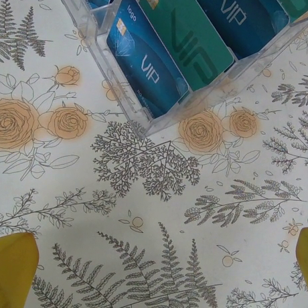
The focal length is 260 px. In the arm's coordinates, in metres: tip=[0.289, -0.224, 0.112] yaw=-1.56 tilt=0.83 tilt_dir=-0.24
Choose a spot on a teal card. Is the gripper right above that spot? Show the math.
Teal card: pixel (189, 33)
Where the gripper would land: (130, 242)
Offset right in the image ≈ 0.026 m
Offset up in the image ≈ 0.129 m
Image right, in the arm's axes = (cos(yaw), sin(yaw)) = (cos(-1.56), sin(-1.56)) = (0.011, -1.000)
Image up, in the arm's axes = (-sin(yaw), cos(yaw)) = (1.000, 0.011)
Move = offset right × image right + offset up × image up = 0.026 × (0.011, -1.000) + 0.129 × (1.000, 0.011) = (0.129, -0.025) m
Target = tip + move = (0.289, -0.224) + (0.129, -0.025) = (0.418, -0.249) m
Distance to move = √(0.129² + (-0.025)²) = 0.131 m
Lined up (within 0.02 m)? 0.131 ≥ 0.02, so no
